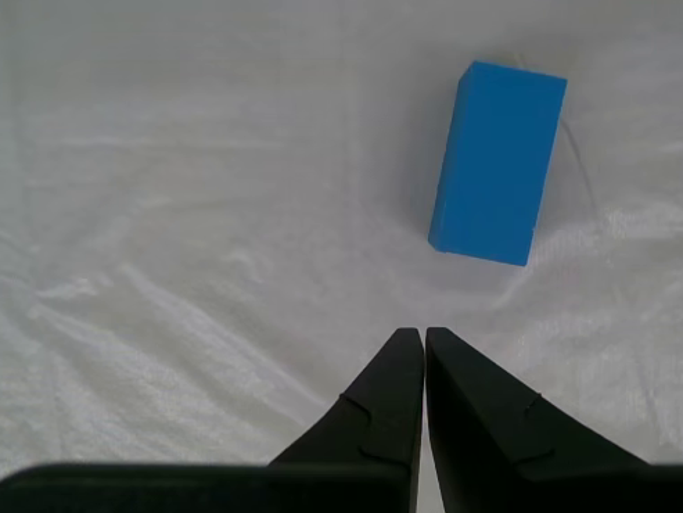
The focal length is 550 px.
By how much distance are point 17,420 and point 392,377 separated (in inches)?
11.27

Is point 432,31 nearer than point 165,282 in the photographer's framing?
Yes

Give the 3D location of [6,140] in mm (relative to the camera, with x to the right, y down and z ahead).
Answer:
(-165, -57, 275)

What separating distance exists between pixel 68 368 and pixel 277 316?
4.46 inches

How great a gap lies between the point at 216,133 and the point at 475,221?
0.130m

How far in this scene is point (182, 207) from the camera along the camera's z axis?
271 mm

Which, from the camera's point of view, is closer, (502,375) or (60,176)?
(502,375)

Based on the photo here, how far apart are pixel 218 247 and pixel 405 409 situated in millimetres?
217

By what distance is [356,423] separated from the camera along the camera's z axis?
0.211ft

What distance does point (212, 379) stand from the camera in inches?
11.08

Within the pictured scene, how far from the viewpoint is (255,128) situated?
26.3cm

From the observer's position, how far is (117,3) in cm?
26.2

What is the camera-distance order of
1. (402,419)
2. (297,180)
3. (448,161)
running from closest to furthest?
(402,419), (448,161), (297,180)

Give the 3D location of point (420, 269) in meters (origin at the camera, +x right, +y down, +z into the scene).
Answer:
(0.039, 0.006, 0.267)

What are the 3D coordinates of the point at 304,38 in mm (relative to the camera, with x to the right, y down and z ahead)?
(-17, -102, 256)

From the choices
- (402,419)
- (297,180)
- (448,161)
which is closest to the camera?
(402,419)

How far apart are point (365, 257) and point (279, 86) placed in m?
0.091

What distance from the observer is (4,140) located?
0.275 metres

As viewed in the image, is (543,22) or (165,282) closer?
(543,22)

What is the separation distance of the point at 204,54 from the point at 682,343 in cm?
27.4

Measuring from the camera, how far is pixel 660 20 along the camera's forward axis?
0.242 m

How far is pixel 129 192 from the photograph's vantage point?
0.894ft

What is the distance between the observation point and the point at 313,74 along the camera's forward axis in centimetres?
25.7
